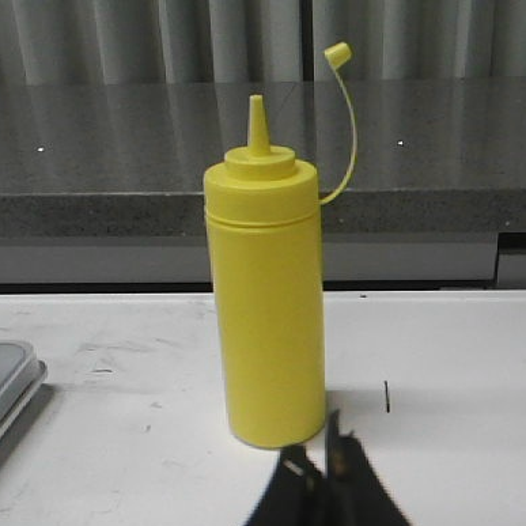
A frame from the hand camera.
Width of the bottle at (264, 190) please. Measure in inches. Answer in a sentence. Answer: The bottle at (264, 190) is approximately 2.3 inches in width.
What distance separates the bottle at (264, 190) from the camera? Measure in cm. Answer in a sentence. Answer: In camera coordinates, the bottle at (264, 190) has a depth of 32.8 centimetres.
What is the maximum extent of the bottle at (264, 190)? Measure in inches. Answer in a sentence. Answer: Measured along its longest side, the bottle at (264, 190) is about 7.9 inches.
